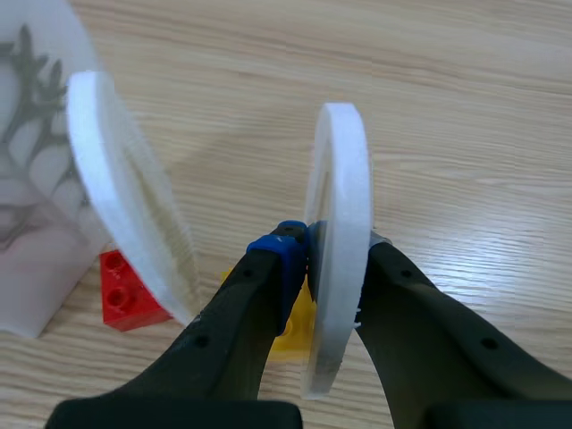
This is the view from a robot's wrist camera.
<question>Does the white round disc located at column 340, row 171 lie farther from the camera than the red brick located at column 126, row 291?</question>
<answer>nope</answer>
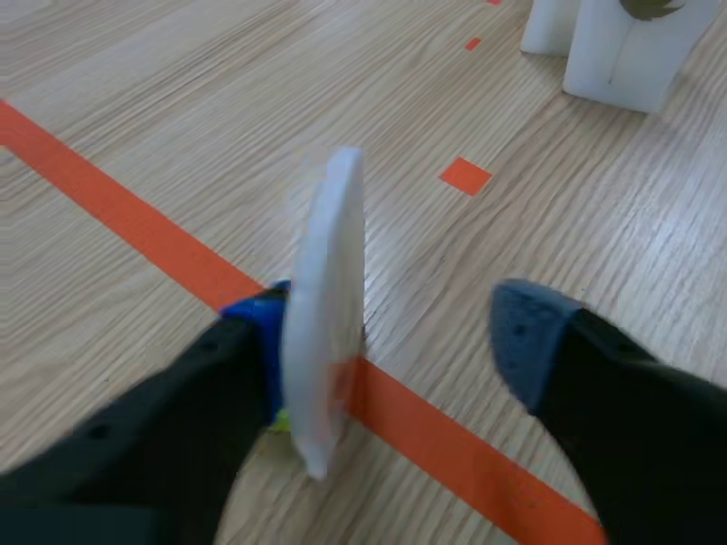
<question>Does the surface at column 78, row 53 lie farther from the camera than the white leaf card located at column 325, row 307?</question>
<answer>yep</answer>
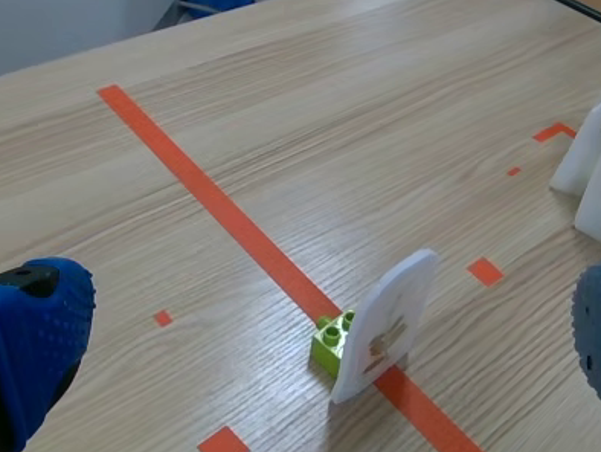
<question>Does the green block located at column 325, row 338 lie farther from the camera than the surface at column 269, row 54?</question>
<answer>nope</answer>
